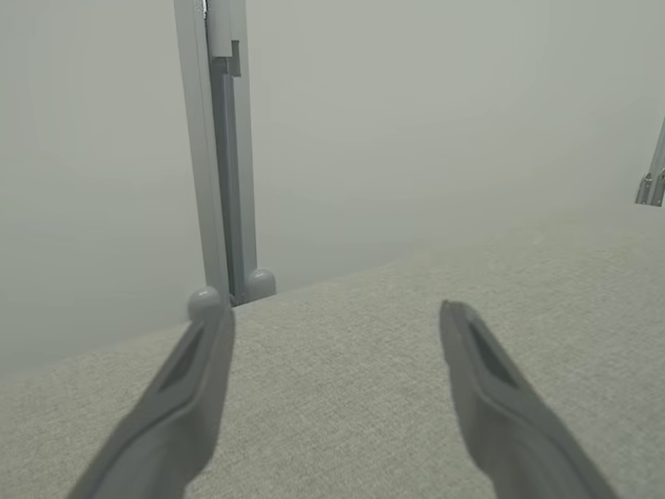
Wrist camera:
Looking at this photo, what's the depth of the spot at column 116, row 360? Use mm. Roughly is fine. 272 mm.
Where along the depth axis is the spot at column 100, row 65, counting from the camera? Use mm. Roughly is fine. 468 mm.
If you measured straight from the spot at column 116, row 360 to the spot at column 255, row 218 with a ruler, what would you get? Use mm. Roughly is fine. 363 mm.
